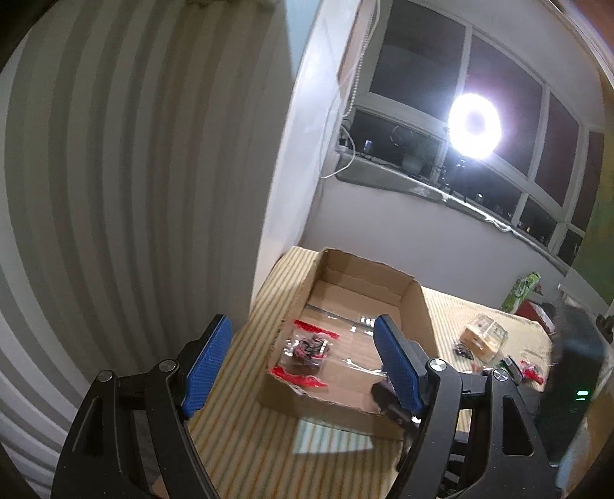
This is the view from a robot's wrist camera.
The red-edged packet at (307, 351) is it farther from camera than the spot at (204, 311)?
No
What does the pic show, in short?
A black gripper with blue pads is in front of an open cardboard box holding a clear bag with red trim, with other packaged items off to the right.
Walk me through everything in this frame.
An open cardboard box with a red-trimmed clear bag inside sits on a striped surface, with black gripper fingers with blue pads in the foreground. More bags and small items lie to the right, near a black device. Behind are a grey ribbed panel, a white wall, and a dark window with a bright ring-shaped light in front of it.
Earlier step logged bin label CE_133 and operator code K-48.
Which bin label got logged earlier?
CE_133
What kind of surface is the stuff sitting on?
A striped, yellowish-tan surface
